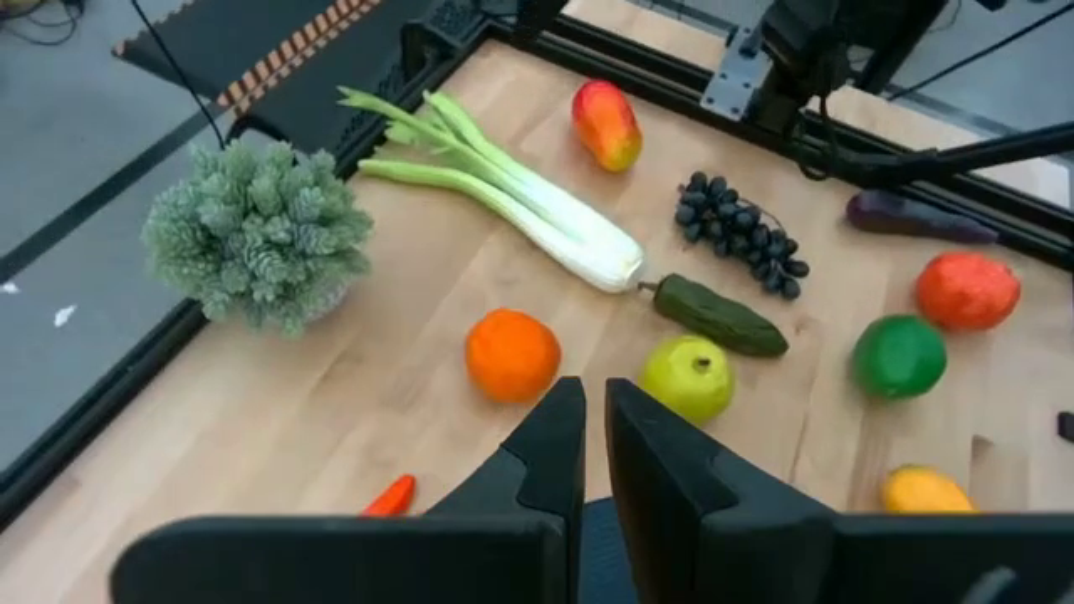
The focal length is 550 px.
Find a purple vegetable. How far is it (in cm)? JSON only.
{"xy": [881, 212], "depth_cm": 56.5}
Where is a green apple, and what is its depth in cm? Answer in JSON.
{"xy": [688, 378], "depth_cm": 40.8}
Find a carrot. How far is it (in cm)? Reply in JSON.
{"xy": [393, 495], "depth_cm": 39.2}
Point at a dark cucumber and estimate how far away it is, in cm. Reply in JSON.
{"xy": [722, 319], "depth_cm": 47.8}
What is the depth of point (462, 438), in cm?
43.0
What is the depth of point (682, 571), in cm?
6.2
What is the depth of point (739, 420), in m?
0.461
